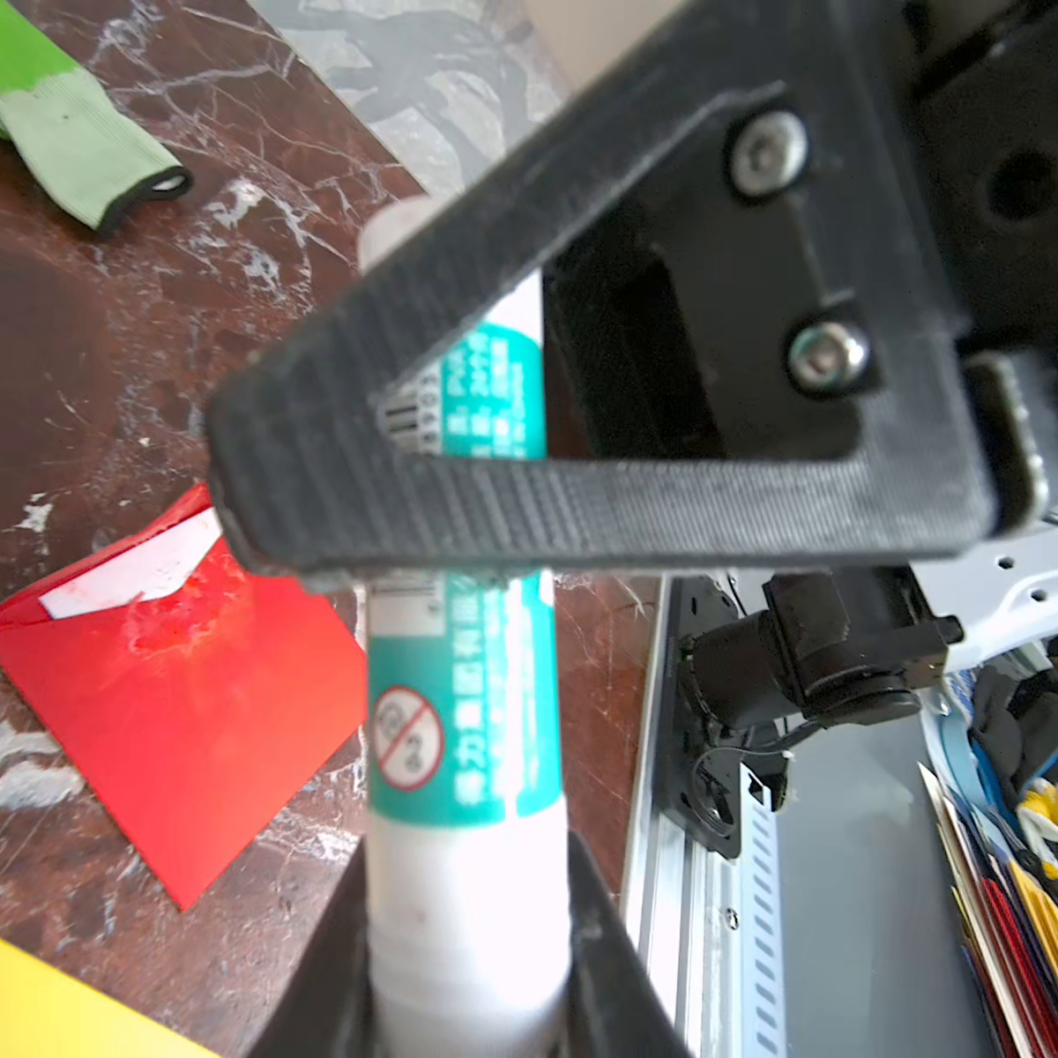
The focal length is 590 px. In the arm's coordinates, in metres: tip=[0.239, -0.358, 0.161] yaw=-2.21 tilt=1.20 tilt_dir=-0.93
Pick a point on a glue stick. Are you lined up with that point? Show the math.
Glue stick: at (468, 894)
Where the gripper would land if it went straight down: (201, 929)
Error right in the image ≈ -0.021 m (measured parallel to the ground, though from here the point appears right of the landing spot)
Error up in the image ≈ -0.008 m (measured parallel to the ground, though from here the point appears above the landing spot)
Image right, in the arm's axes = (cos(yaw), sin(yaw)) = (cos(-2.21), sin(-2.21)) = (-0.597, -0.803)
Image up, in the arm's axes = (-sin(yaw), cos(yaw)) = (0.803, -0.597)
Move = error right * image right + error up * image up = -0.021 * (-0.597, -0.803) + (-0.008) * (0.803, -0.597) = (0.006, 0.022) m
New position = tip + move = (0.239, -0.358) + (0.006, 0.022) = (0.245, -0.336) m
Distance to move = sqrt(0.006^2 + 0.022^2) = 0.023 m
Lined up (within 0.02 m)? 0.023 >= 0.02, so no
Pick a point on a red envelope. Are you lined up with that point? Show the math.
Red envelope: at (197, 692)
Where the gripper would land if it went straight down: (201, 929)
Error right in the image ≈ -0.021 m
Error up in the image ≈ 0.068 m
Image right, in the arm's axes = (cos(yaw), sin(yaw)) = (cos(-2.21), sin(-2.21)) = (-0.597, -0.803)
Image up, in the arm's axes = (-sin(yaw), cos(yaw)) = (0.803, -0.597)
Move = error right * image right + error up * image up = -0.021 * (-0.597, -0.803) + 0.068 * (0.803, -0.597) = (0.067, -0.024) m
New position = tip + move = (0.239, -0.358) + (0.067, -0.024) = (0.306, -0.382) m
Distance to move = sqrt(0.067^2 + (-0.024)^2) = 0.071 m
Lined up (within 0.02 m)? 0.071 >= 0.02, so no
